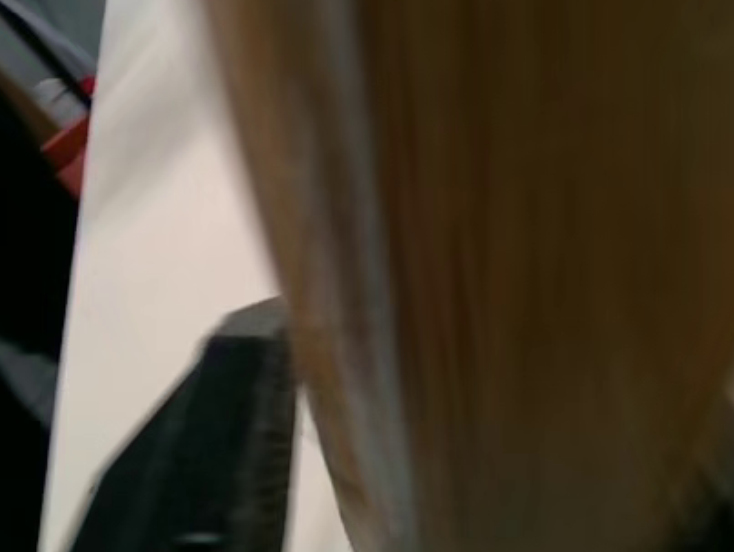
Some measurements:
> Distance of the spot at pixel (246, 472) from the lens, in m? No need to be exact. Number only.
0.06
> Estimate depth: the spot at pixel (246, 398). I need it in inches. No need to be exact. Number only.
3
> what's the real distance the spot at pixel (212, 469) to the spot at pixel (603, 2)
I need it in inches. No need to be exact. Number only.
2
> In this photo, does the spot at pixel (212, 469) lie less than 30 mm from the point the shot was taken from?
no
